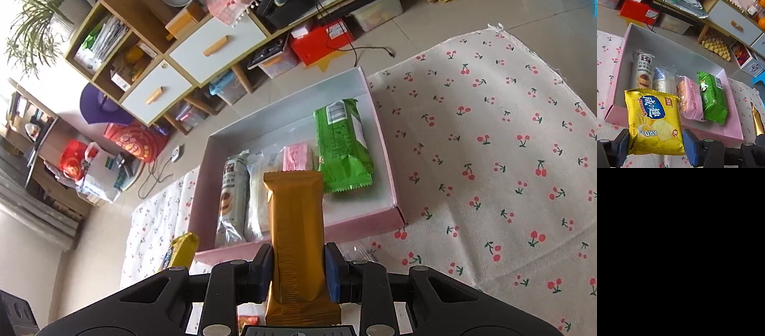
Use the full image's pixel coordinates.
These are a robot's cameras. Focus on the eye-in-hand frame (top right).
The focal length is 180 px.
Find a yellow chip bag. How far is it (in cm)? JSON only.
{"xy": [654, 121], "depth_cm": 14.1}
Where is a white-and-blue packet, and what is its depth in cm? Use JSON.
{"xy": [662, 80], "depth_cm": 30.6}
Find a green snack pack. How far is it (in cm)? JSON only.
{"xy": [711, 100], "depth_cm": 32.2}
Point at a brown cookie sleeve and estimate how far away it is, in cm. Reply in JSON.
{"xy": [642, 72], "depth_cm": 28.3}
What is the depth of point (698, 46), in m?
1.218
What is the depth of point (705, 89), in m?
0.346
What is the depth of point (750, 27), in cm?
108.1
